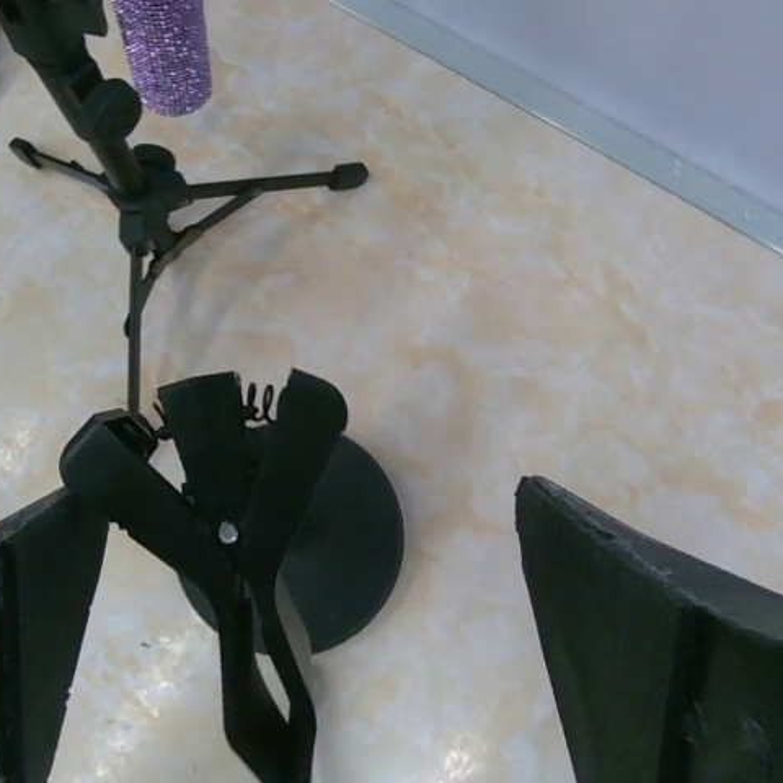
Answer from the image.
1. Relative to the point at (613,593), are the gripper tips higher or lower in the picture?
Higher.
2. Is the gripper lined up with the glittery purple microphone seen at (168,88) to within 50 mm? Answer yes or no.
No.
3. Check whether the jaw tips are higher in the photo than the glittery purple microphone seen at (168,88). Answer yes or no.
No.
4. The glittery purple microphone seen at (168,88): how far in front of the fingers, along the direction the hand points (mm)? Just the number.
234
